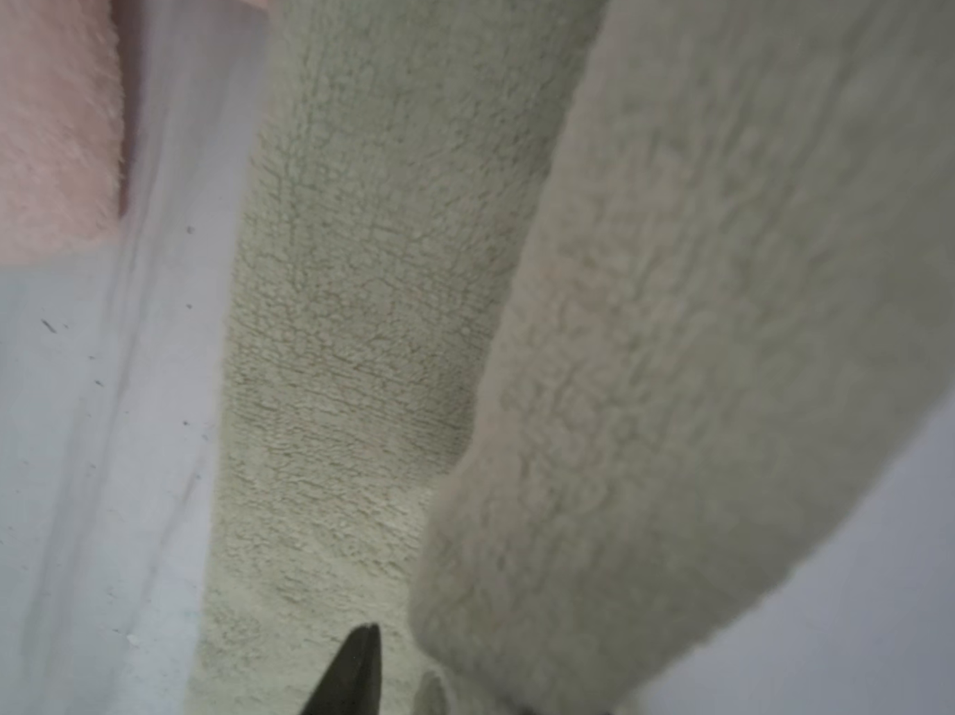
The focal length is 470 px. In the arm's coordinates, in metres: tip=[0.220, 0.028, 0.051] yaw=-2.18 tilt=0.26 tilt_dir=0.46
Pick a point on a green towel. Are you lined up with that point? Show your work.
Green towel: pixel (385, 330)
Spot straight below the gripper: (493, 529)
Error right in the image ≈ -0.024 m
Error up in the image ≈ 0.055 m
Image right, in the arm's axes = (cos(yaw), sin(yaw)) = (cos(-2.18), sin(-2.18)) = (-0.572, -0.820)
Image up, in the arm's axes = (-sin(yaw), cos(yaw)) = (0.820, -0.572)
Move = error right * image right + error up * image up = -0.024 * (-0.572, -0.820) + 0.055 * (0.820, -0.572) = (0.059, -0.012) m
New position = tip + move = (0.220, 0.028) + (0.059, -0.012) = (0.279, 0.016) m
Length of the move = sqrt(0.059^2 + (-0.012)^2) = 0.060 m
Lined up (within 0.02 m)? 0.060 >= 0.02, so no
